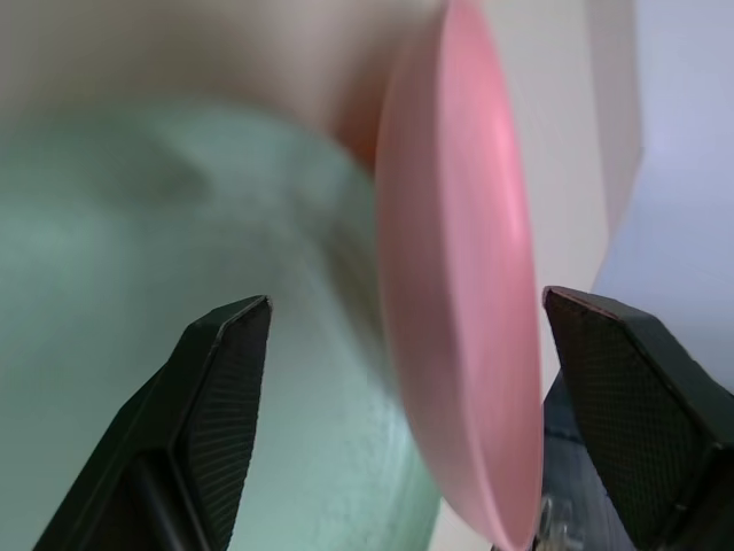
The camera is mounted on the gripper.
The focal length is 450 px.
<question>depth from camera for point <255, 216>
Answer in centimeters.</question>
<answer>13.6</answer>
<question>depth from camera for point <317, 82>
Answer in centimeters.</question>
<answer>15.9</answer>
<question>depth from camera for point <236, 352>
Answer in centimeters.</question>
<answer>7.9</answer>
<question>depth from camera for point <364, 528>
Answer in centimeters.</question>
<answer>17.8</answer>
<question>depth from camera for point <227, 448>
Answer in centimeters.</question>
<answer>7.3</answer>
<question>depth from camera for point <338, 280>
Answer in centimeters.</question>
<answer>16.7</answer>
